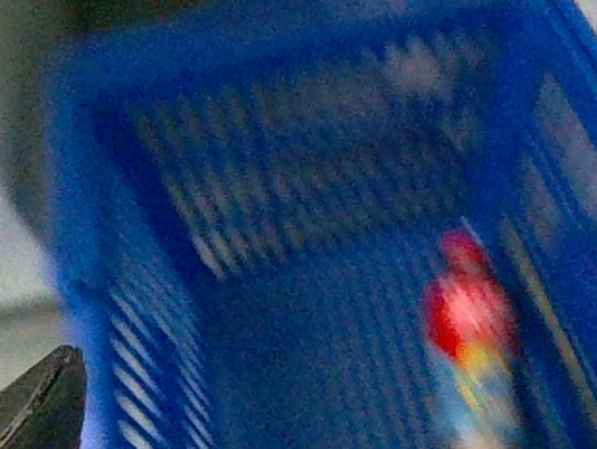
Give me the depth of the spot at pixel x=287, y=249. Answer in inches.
25.6
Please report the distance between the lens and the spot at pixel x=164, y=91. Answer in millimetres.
477
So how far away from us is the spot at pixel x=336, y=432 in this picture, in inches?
22.9
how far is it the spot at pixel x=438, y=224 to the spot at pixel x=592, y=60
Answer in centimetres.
27.4
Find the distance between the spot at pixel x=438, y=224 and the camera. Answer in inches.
26.4
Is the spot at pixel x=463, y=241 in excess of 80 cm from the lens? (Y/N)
N
